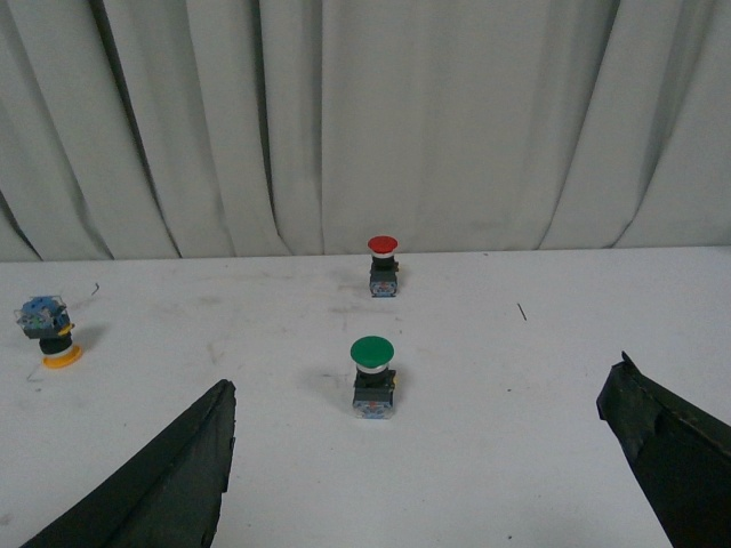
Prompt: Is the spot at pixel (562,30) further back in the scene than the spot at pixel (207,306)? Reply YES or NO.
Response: NO.

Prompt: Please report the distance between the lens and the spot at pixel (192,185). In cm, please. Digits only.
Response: 63.1

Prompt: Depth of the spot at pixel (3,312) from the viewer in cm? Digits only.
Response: 60.3

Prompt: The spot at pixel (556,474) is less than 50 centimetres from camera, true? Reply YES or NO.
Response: YES.

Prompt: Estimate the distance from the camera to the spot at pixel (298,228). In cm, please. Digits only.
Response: 67.7

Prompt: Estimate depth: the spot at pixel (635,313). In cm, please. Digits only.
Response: 56.0

